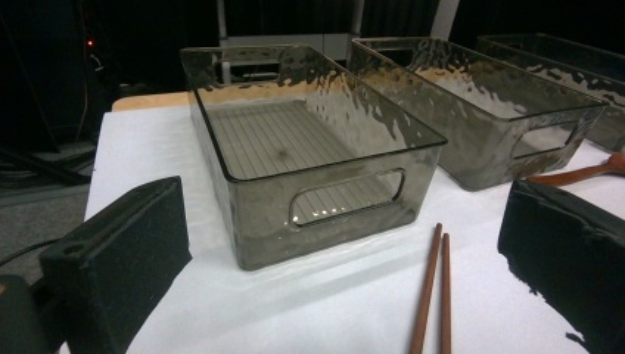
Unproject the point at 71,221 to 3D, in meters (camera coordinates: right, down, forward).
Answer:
(-0.798, 0.146, 1.049)

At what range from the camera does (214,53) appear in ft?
1.203

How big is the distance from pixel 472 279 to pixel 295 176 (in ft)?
0.485

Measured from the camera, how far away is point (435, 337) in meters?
0.189

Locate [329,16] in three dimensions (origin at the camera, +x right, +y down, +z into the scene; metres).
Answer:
(0.104, -1.002, 1.988)

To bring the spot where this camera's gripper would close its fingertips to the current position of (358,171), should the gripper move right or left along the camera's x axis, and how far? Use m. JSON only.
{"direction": "right", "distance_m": 0.019}

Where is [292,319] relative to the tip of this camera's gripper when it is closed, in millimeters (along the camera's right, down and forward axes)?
(-22, 77, 77)

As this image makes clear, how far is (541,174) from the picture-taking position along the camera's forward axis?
0.338 metres

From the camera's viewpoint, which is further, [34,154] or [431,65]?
[34,154]

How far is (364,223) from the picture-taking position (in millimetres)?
237

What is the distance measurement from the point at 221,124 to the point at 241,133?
0.031 meters

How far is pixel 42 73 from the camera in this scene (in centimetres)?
120.9

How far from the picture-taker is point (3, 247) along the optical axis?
95.4 cm

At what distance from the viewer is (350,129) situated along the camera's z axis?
0.343 m

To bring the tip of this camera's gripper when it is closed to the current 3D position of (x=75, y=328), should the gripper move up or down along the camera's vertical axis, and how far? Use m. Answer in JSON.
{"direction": "down", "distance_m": 0.020}

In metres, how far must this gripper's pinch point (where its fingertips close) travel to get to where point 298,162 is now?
0.211

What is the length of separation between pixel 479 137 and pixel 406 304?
16.4cm

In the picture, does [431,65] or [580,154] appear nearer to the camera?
[580,154]

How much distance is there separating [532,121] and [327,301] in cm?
23.4

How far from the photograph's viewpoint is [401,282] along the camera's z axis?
217mm

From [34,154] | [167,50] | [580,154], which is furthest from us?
[167,50]

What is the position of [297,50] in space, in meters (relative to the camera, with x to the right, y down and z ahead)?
(-0.020, -0.160, 0.402)

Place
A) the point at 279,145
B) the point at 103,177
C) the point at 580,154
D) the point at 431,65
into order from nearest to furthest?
the point at 103,177 < the point at 279,145 < the point at 580,154 < the point at 431,65

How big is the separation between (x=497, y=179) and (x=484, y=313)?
152mm

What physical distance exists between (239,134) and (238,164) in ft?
0.196

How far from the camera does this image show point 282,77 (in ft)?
1.374

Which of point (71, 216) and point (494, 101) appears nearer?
point (494, 101)
